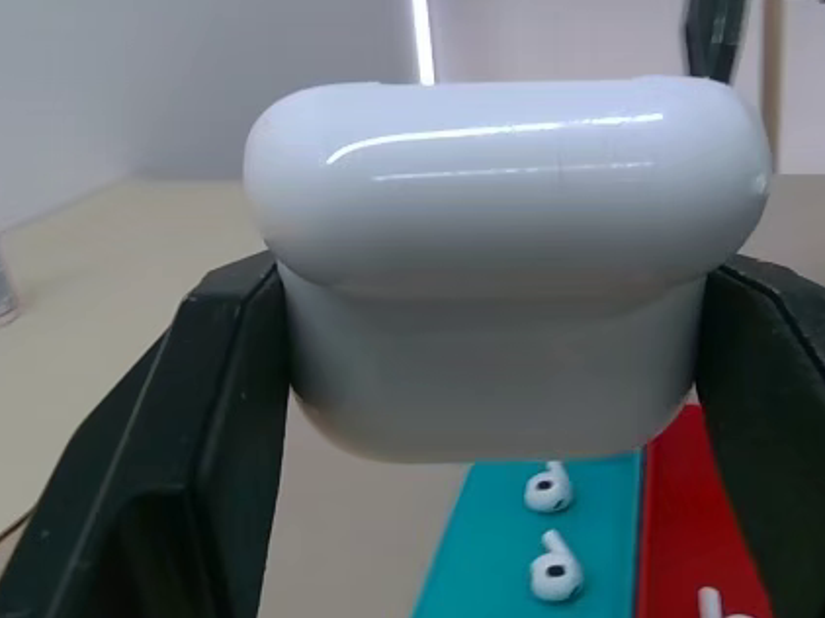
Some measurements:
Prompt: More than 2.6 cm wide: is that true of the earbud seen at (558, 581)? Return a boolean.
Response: False

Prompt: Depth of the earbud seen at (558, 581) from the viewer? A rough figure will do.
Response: 24 cm.

